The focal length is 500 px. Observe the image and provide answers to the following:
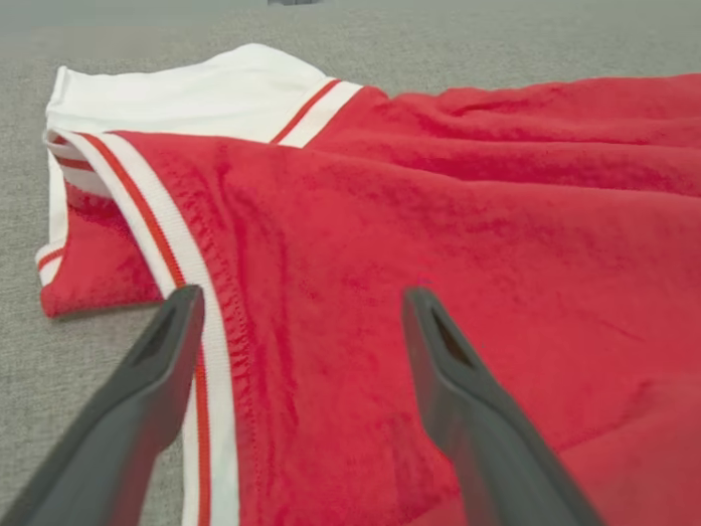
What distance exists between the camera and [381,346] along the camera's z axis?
0.162 meters

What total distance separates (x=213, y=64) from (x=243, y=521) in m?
0.209

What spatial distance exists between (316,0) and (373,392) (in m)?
0.614

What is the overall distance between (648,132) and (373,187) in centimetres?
13.9

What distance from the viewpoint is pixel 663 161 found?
216 mm

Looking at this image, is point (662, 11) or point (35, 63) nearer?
point (35, 63)

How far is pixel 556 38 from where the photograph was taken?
0.326m

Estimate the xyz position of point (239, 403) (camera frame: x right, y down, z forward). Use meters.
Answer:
(-0.033, 0.042, 0.142)

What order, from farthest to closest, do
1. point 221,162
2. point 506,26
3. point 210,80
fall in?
point 506,26 > point 210,80 > point 221,162

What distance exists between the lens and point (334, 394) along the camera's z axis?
0.151 metres

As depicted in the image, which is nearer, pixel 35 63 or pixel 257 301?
pixel 257 301

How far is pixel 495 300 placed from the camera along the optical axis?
0.179m

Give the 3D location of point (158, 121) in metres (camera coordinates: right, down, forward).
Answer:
(-0.087, -0.065, 0.215)

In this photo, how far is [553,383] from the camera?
0.166m

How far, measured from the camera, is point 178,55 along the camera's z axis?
0.269 m

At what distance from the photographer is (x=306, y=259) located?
16.6cm

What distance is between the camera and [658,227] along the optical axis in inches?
7.63

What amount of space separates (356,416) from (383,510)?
27 millimetres

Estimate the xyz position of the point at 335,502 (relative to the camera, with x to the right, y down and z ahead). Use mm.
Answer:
(-4, 65, 132)

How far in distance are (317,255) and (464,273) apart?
0.175 feet

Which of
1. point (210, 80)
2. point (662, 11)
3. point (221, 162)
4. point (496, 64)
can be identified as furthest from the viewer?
point (662, 11)

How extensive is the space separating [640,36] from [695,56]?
35 mm

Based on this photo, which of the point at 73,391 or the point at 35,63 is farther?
the point at 35,63
